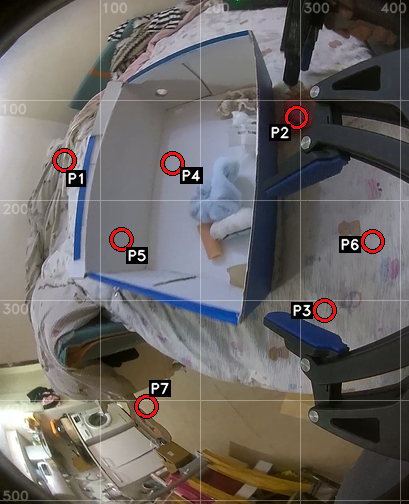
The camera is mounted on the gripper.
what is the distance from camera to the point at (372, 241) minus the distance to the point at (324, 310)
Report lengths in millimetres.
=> -34 millimetres
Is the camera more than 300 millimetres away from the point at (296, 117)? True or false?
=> false
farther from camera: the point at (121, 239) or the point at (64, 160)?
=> the point at (64, 160)
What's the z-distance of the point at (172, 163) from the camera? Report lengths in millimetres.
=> 300 millimetres
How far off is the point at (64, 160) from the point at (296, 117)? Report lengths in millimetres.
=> 1184 millimetres
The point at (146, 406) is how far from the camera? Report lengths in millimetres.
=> 1353 millimetres
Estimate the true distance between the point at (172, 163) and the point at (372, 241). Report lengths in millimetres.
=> 314 millimetres
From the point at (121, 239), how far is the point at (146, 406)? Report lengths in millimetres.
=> 1900 millimetres
